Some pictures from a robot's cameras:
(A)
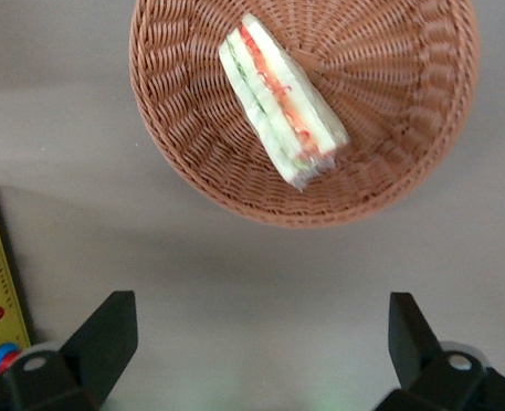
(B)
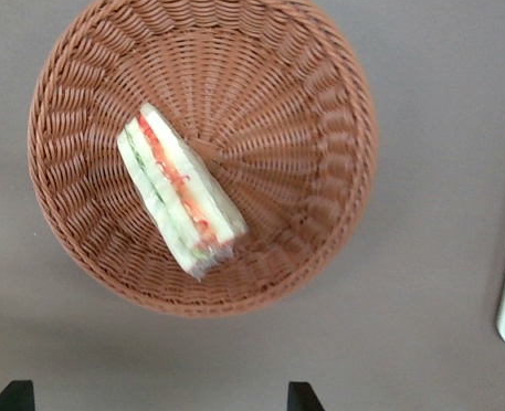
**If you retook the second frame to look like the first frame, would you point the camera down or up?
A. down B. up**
A. down

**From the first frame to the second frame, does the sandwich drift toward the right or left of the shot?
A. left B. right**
A. left

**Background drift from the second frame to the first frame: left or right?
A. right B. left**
A. right

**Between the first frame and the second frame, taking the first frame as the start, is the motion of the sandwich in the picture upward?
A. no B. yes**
A. no

